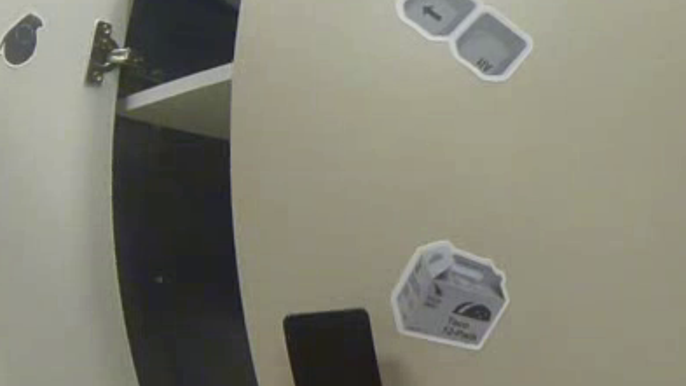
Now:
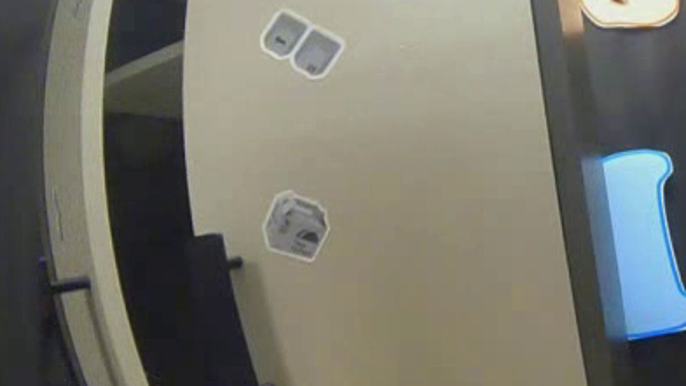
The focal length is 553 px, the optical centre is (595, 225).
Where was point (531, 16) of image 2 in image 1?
out of view
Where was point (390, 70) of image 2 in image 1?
[580, 103]
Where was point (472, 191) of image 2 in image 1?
[673, 246]
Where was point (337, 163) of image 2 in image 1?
[513, 206]
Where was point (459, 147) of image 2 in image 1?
[661, 197]
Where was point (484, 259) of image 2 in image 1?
[681, 321]
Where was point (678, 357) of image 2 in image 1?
out of view
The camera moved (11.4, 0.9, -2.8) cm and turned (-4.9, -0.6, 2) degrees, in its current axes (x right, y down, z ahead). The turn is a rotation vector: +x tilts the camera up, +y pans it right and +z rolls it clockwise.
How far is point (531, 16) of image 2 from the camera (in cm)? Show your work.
In image 1: out of view, so can't triangulate
Depth ≈ 30.5 cm
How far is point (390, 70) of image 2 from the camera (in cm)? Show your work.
In image 1: (580, 103)
Lens distortion: too large to triangulate
Depth ≈ 29.9 cm
